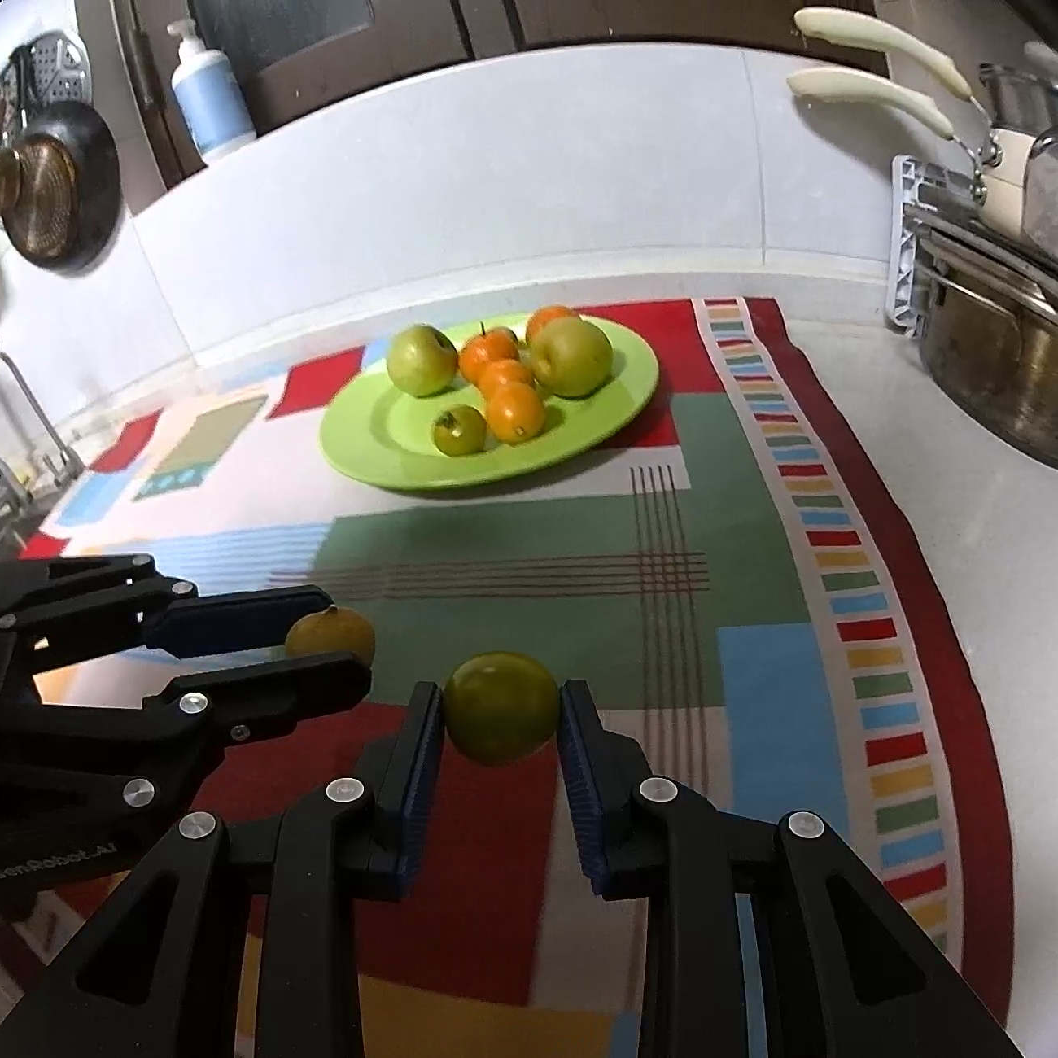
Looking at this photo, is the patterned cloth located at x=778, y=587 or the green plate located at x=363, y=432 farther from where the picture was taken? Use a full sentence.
Between the patterned cloth located at x=778, y=587 and the green plate located at x=363, y=432, the object deeper in the scene is the green plate.
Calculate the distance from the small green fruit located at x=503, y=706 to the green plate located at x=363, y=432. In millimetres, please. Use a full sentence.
The small green fruit located at x=503, y=706 and the green plate located at x=363, y=432 are 245 millimetres apart.
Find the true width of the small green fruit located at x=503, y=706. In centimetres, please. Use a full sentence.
The width of the small green fruit located at x=503, y=706 is 2.7 centimetres.
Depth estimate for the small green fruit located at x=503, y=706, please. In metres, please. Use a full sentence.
The z-distance from the camera to the small green fruit located at x=503, y=706 is 0.107 metres.
